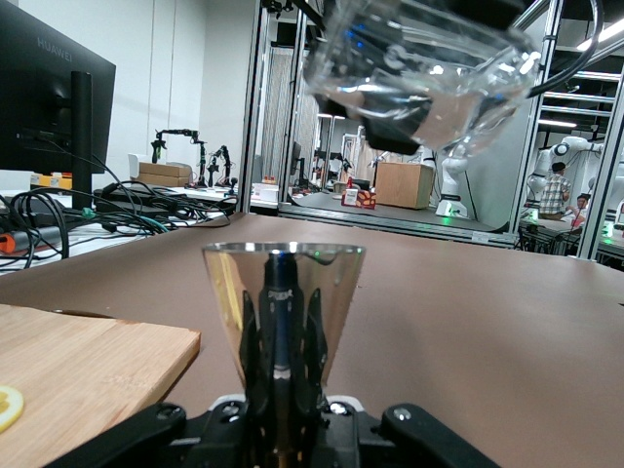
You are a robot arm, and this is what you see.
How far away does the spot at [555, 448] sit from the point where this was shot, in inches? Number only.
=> 10.3
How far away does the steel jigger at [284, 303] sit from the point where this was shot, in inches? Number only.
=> 3.8
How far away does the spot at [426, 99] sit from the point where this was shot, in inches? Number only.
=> 11.8
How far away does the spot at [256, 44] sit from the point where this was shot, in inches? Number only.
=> 48.7
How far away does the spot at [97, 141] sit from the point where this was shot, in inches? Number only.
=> 38.8
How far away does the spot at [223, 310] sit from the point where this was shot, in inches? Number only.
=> 4.1
